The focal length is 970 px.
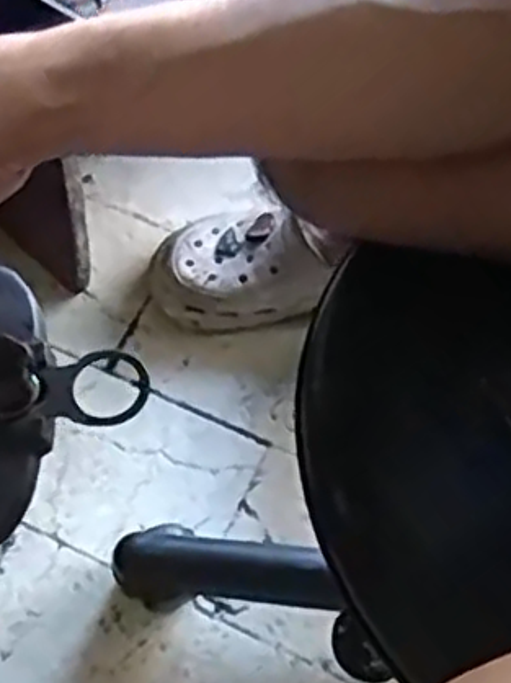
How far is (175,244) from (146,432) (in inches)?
6.30

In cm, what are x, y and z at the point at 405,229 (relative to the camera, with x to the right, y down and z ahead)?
(6.4, -4.7, 41.9)

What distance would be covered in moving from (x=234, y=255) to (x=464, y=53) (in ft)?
1.616

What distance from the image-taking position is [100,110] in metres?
0.339

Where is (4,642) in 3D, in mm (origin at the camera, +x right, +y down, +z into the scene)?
(-186, 222, 707)

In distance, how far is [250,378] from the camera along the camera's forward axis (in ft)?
2.717

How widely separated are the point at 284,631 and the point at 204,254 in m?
0.314

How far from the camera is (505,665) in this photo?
1.045 feet

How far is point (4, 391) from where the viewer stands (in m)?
0.356

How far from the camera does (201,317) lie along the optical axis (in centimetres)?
82.3

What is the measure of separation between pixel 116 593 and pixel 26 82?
0.489 metres

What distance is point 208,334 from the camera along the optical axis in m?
0.834

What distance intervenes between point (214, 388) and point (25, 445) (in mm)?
452

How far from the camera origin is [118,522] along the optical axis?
75.7cm

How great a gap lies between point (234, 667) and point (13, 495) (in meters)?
0.398

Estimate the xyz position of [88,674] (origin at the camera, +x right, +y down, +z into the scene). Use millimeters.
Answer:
(-121, 242, 698)

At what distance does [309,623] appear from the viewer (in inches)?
28.80

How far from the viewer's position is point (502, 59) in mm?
340
